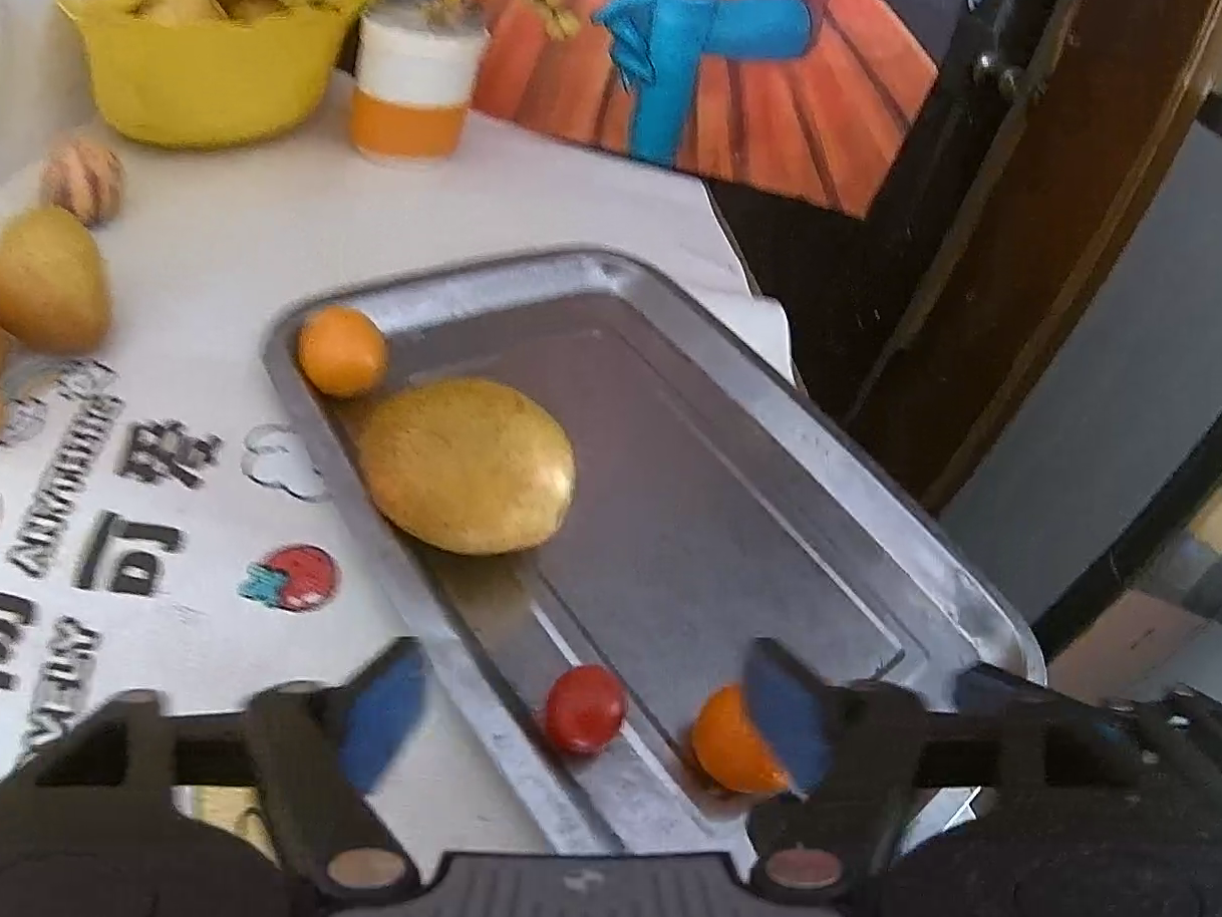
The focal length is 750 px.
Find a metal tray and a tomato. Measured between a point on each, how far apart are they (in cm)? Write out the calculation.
Metal tray: pixel (726, 517), depth ~ 28.4 cm
Tomato: pixel (587, 702), depth ~ 19.3 cm
Difference across the image ~ 7.0 cm
Depth difference = 28.4 - 19.3 = 9.1 cm
Total distance = sqrt(difference across the image**2 + depth difference**2) = sqrt(7.0**2 + 9.1**2) = 11.5 cm
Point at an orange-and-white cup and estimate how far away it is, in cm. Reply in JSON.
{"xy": [414, 68], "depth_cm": 39.9}
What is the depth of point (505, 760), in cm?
18.3
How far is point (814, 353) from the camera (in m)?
1.087
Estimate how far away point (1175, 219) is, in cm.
54.5
